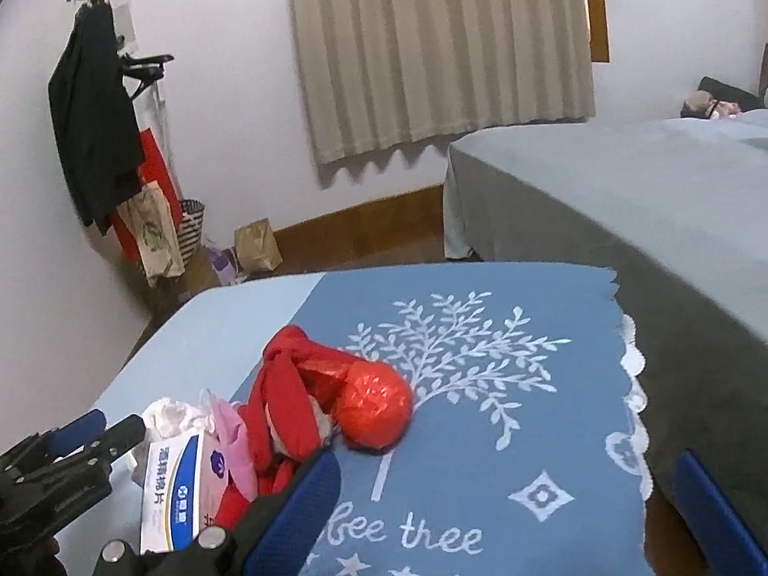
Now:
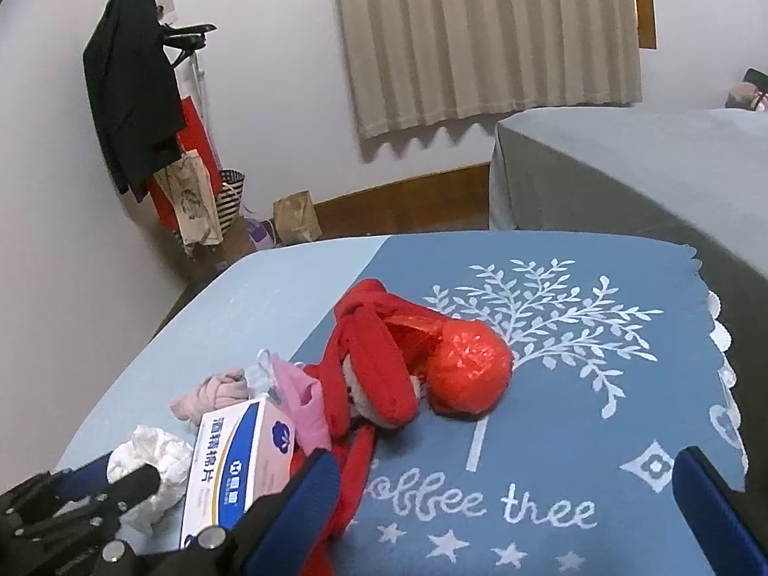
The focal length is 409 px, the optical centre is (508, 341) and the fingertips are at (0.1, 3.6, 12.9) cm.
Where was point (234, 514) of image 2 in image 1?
[184, 532]
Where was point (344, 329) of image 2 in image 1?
[266, 374]
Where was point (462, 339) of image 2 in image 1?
[364, 381]
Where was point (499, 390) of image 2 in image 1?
[398, 426]
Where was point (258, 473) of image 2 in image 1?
[202, 496]
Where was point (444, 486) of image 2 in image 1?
[352, 514]
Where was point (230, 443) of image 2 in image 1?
[176, 469]
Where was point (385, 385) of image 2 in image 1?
[294, 426]
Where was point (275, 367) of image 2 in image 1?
[213, 405]
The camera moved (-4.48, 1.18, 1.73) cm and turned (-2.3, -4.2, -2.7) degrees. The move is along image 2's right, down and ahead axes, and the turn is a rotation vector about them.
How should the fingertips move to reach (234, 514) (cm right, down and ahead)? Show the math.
In image 1: (184, 532)
Lens distortion: too large to triangulate
Depth ≈ 14.4 cm
Right of the camera ≈ -12.6 cm
Down from the camera ≈ 8.0 cm
From the fingertips = (right, down, depth) − fingertips = (-12.6, 8.0, 14.4) − (0.1, 3.6, 12.9) = (-12.7, 4.4, 1.5) cm
Between the fingers? no
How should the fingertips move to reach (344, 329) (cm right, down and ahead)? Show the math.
In image 1: (266, 374)
Lens distortion: too large to triangulate
Depth ≈ 22.6 cm
Right of the camera ≈ -9.6 cm
Down from the camera ≈ -0.7 cm
From the fingertips = (right, down, depth) − fingertips = (-9.6, -0.7, 22.6) − (0.1, 3.6, 12.9) = (-9.7, -4.3, 9.7) cm
Between the fingers? no
